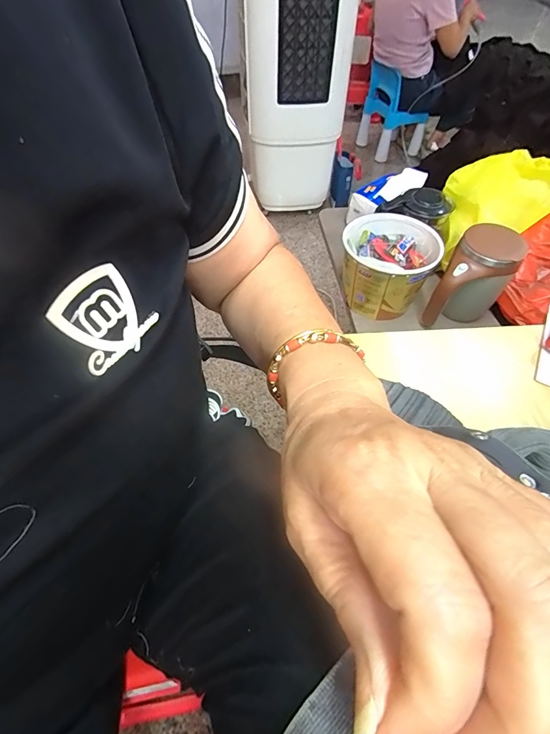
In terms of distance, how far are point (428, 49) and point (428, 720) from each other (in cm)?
214.6

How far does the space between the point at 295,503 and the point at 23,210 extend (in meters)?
0.133

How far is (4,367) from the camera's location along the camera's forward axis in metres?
0.133

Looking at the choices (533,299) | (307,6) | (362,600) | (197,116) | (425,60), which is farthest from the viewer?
(425,60)

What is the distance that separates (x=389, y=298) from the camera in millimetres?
578

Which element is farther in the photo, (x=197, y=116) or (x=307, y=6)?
(x=307, y=6)

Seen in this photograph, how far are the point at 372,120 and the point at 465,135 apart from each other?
69.5 cm

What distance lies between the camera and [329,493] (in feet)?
0.377

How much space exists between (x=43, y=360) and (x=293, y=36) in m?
1.419

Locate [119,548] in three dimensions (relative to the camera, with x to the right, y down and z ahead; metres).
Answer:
(-0.085, 0.100, 0.206)

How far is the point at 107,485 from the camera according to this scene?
171mm

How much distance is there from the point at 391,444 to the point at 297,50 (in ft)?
4.743

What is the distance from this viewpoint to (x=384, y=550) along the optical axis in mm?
92

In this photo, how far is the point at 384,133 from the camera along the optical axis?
1899 mm

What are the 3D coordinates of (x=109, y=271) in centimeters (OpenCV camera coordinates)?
(-6.7, -3.9, 15.3)

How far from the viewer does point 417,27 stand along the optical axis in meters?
1.512

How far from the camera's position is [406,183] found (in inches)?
29.98

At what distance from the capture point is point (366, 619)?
0.336ft

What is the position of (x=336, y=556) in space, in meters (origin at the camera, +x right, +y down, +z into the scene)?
(0.019, 0.060, 0.119)

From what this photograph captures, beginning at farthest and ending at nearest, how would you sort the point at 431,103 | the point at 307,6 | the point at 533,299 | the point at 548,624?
1. the point at 431,103
2. the point at 307,6
3. the point at 533,299
4. the point at 548,624

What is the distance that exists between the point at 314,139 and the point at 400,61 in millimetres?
685

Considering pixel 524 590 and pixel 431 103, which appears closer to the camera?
pixel 524 590

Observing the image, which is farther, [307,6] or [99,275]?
[307,6]
